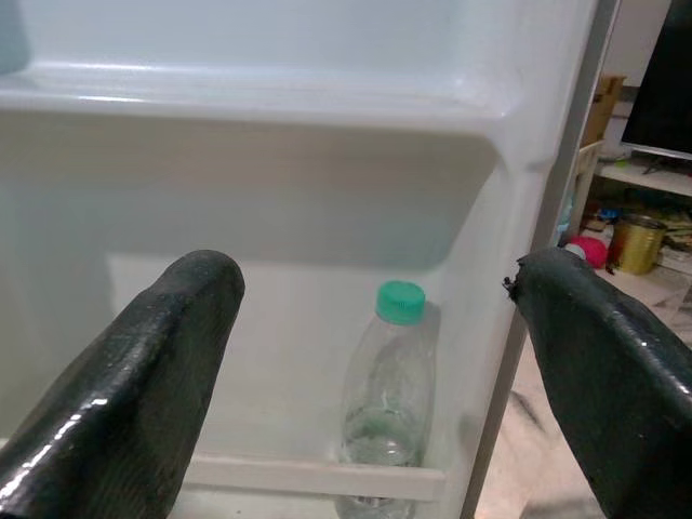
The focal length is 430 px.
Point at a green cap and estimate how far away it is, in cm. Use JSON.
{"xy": [400, 302], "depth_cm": 25.0}
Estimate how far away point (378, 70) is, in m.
0.229
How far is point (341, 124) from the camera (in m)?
0.182
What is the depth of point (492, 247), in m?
0.197
